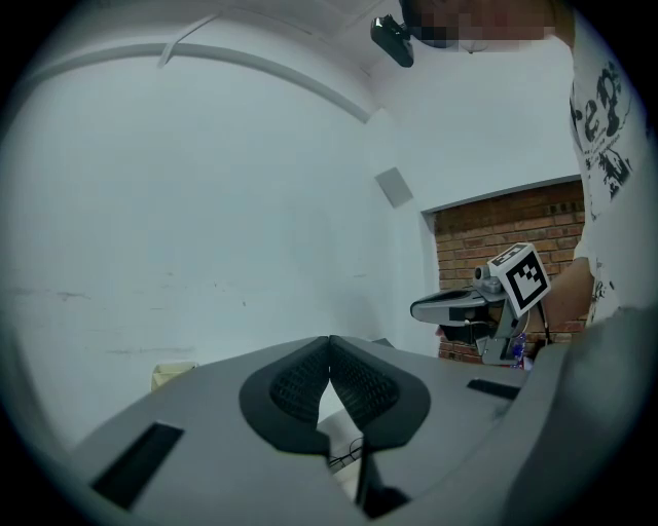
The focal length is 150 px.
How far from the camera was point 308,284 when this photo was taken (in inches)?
21.92

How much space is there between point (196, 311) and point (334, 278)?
0.49 metres

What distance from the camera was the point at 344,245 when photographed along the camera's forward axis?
680 mm

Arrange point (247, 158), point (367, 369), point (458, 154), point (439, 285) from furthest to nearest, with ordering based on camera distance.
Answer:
point (439, 285) > point (458, 154) > point (247, 158) > point (367, 369)

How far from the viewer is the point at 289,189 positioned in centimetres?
54.3

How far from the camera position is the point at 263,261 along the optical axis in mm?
470

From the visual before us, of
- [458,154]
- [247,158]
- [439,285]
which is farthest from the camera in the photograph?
[439,285]

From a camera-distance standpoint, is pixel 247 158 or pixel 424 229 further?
pixel 424 229

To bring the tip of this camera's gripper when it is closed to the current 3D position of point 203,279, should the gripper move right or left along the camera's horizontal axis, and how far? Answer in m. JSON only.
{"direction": "left", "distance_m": 0.360}

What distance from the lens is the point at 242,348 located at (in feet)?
1.32

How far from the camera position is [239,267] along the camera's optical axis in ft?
1.39

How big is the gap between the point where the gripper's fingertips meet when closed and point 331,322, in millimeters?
524

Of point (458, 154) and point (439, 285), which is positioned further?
point (439, 285)

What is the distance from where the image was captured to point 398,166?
2.942ft

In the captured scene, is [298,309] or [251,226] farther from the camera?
[298,309]

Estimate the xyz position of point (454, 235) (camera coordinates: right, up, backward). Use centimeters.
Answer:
(81.2, 16.9, -83.7)

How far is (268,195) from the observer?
494 millimetres

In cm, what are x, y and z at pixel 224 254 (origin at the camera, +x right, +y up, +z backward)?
(-30.5, 2.2, -40.3)

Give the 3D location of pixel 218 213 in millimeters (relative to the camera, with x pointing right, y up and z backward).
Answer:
(-331, 146, -397)

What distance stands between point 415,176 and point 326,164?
592mm

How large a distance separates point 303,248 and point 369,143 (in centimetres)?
100.1

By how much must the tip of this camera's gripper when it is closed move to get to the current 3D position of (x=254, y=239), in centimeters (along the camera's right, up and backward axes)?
(-24.3, 12.3, -34.8)

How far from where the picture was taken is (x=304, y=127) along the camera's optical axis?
606 millimetres

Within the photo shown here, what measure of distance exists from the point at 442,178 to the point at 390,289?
73.8 cm

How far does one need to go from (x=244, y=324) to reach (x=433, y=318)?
0.47 metres

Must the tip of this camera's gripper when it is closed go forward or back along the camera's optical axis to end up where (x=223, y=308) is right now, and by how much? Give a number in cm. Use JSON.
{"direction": "forward", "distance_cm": 27.7}

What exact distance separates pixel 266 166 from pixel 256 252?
1.047 ft
